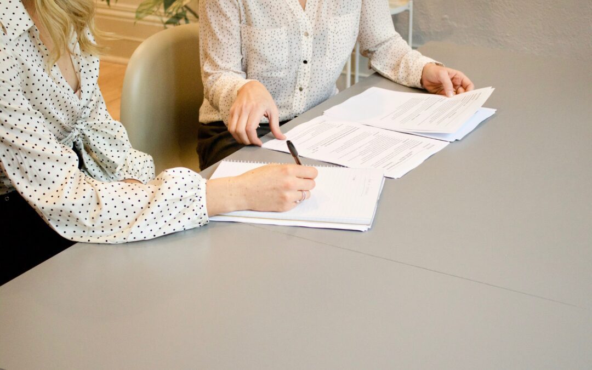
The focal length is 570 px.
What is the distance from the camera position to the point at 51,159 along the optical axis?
0.92 metres

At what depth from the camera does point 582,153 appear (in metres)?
1.13

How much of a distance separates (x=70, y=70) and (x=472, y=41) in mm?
2047

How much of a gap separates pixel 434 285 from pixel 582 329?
0.18m

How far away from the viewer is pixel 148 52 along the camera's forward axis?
144 centimetres

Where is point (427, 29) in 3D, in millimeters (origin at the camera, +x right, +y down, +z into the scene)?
(637, -753, 2768)

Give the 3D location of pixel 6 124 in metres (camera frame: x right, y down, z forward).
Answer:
(-0.46, -0.10, 0.91)

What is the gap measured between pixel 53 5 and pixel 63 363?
65cm

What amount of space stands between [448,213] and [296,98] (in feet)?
2.31

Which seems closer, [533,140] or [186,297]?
[186,297]

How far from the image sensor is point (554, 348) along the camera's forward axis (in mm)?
663

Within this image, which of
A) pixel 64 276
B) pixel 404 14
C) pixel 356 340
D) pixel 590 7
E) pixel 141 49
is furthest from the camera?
pixel 404 14

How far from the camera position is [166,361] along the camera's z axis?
2.16ft

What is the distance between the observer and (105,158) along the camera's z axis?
123 centimetres

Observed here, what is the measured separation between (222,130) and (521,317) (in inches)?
37.9

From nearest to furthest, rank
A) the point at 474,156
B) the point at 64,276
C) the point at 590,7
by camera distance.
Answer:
the point at 64,276 < the point at 474,156 < the point at 590,7

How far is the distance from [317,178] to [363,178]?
0.08 metres

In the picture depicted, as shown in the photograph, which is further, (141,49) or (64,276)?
(141,49)

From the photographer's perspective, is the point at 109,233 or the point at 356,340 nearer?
the point at 356,340

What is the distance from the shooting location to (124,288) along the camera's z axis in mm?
784

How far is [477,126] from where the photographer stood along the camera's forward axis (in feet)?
4.16

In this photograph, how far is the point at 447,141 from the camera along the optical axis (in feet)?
3.95

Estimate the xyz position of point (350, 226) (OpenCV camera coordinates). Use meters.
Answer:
(0.09, 0.07, 0.91)
